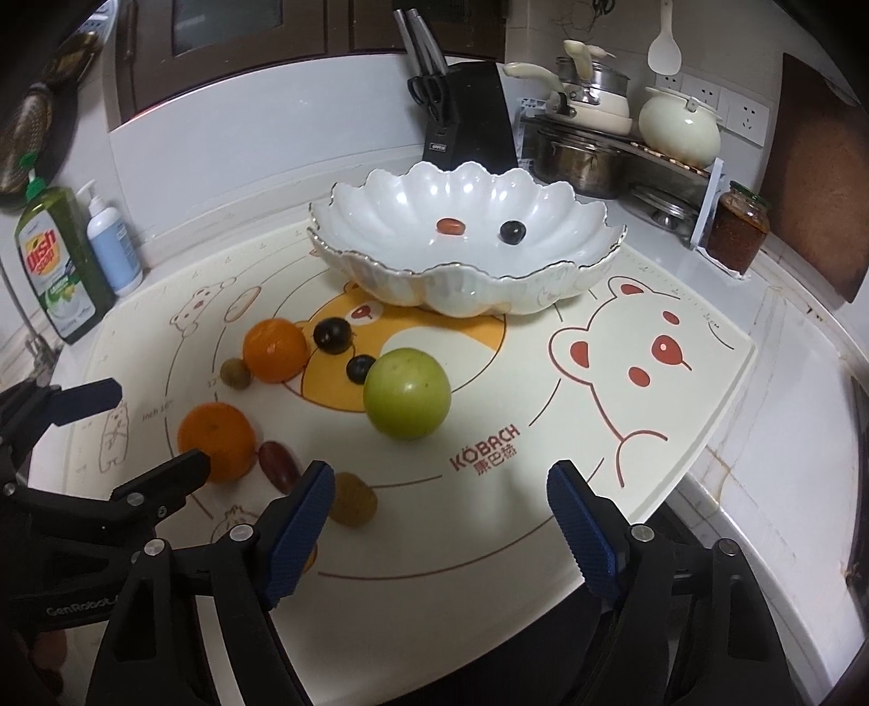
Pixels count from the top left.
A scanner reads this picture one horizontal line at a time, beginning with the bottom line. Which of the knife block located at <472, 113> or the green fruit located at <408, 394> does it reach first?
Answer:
The green fruit
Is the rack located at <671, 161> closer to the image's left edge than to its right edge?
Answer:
No
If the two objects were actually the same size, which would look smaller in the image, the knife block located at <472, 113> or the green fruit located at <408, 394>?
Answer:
The knife block
